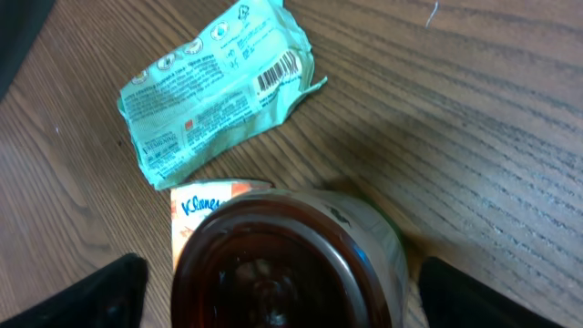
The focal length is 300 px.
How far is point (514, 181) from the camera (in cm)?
12.5
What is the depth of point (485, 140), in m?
0.130
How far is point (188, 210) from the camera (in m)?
0.159
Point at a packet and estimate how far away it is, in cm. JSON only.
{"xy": [221, 90], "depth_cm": 16.6}
